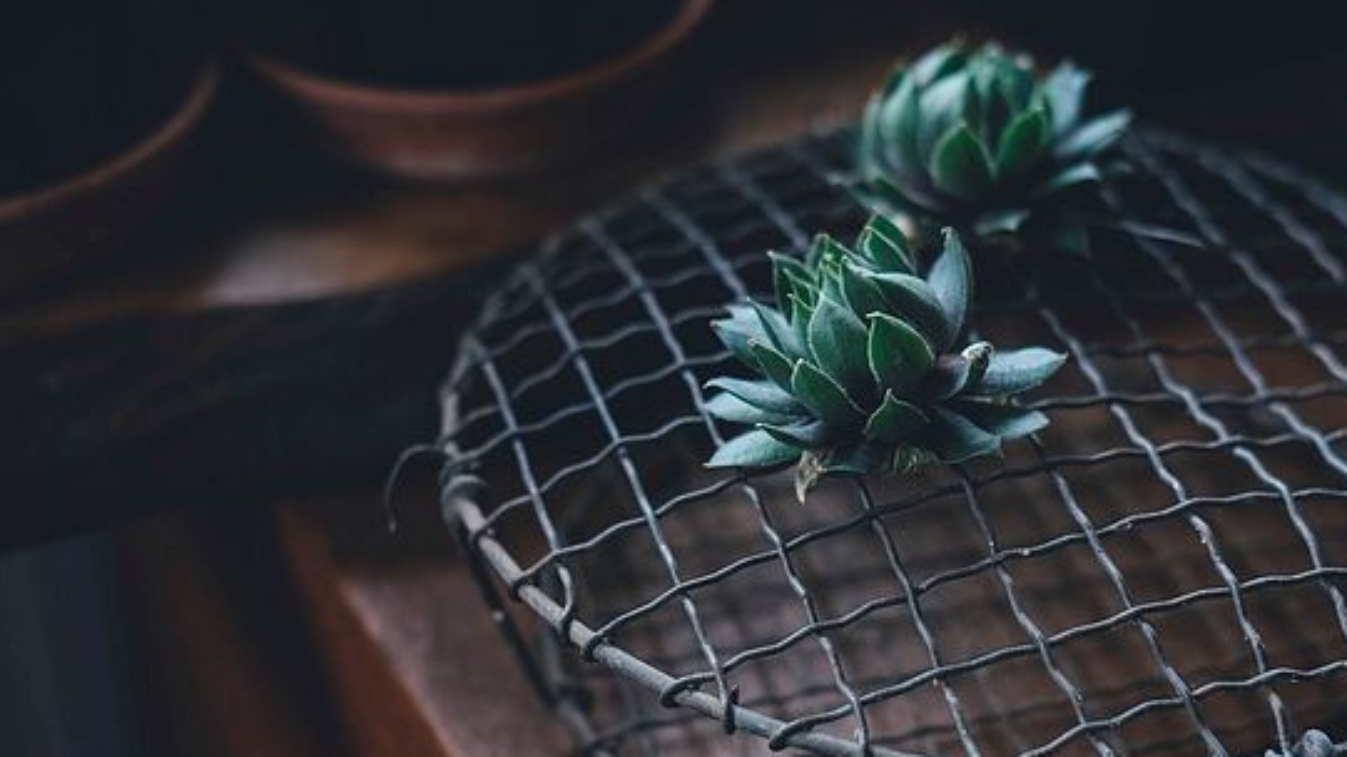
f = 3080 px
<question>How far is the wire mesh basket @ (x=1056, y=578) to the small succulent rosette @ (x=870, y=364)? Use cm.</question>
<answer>14.6</answer>
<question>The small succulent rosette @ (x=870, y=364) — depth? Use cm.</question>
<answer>53.0</answer>
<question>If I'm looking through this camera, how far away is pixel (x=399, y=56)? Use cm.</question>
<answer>68.9</answer>
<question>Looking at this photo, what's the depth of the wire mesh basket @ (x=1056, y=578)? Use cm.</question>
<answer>66.1</answer>
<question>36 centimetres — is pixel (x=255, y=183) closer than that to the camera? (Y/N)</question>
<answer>N</answer>
